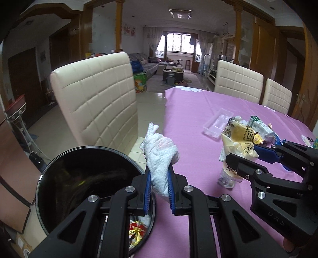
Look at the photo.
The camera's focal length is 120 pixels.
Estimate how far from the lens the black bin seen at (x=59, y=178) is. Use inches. Roughly 7.0 in.
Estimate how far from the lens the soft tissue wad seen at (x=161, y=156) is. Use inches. Roughly 4.2 in.
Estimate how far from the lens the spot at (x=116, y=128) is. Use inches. Roughly 19.0 in.
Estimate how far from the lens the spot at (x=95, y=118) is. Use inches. Roughly 13.3 in.
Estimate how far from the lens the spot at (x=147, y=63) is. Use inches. Roughly 168.9 in.
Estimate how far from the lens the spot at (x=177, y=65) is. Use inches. Roughly 135.3 in.
